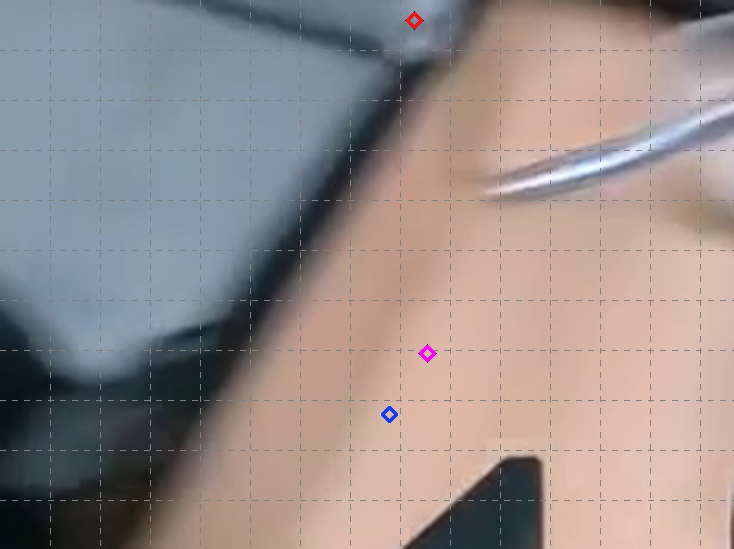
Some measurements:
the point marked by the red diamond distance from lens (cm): 58.7
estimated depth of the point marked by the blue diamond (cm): 38.9
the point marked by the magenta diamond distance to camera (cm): 40.9
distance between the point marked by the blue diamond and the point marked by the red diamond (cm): 27.8
